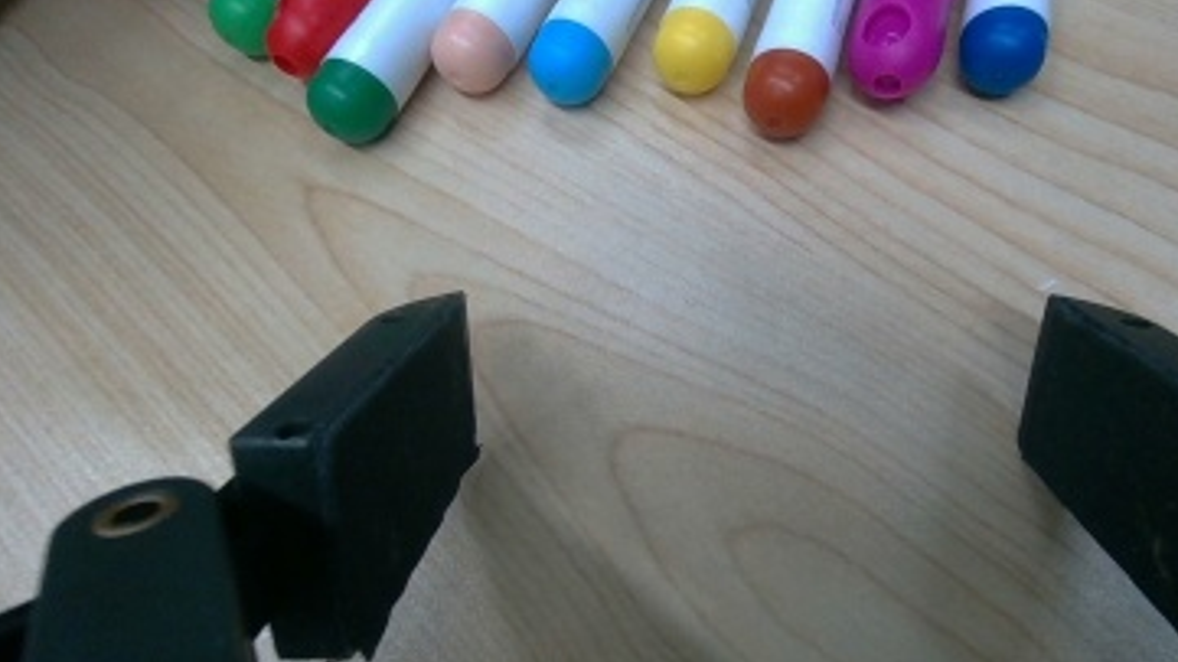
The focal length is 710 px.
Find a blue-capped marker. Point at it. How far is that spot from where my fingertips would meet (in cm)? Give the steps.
Where the fingertips would meet: pixel (733, 343), depth ≈ 11.2 cm
Blue-capped marker: pixel (1003, 47), depth ≈ 12.4 cm
Ahead = object depth − fingertip depth = 12.4 − 11.2 = 1.2 cm
Right of the fingertips ≈ 4.9 cm
Down from the fingertips ≈ -5.1 cm
Straight-line distance = √(ahead² + right² + down²) = √(1.2² + 4.9² + (-5.1)²) = 7.2 cm
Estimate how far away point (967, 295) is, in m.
0.11
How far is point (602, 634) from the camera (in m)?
0.09
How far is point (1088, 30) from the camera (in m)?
0.14
